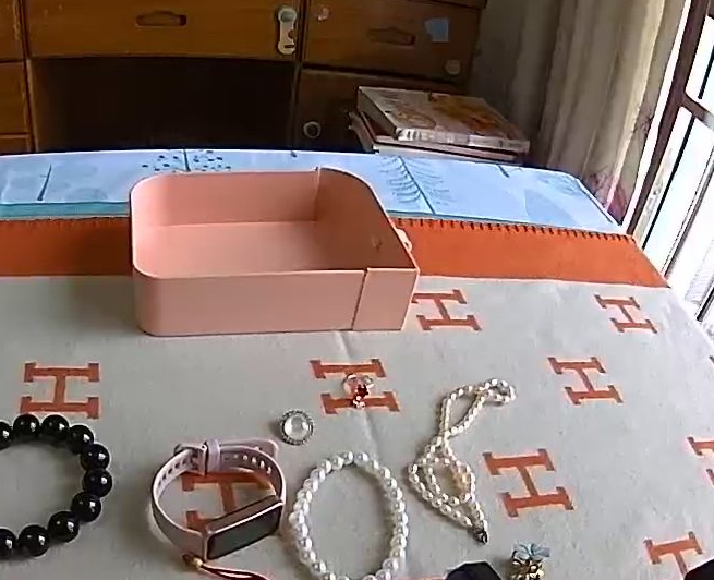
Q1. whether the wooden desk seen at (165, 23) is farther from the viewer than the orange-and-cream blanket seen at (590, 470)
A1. yes

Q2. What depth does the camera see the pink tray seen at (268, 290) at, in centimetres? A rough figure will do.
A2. 40 centimetres

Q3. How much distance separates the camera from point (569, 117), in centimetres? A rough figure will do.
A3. 96 centimetres

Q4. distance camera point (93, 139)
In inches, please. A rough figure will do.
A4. 59 inches

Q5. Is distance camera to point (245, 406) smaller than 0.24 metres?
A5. no

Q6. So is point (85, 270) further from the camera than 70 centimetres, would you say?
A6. no

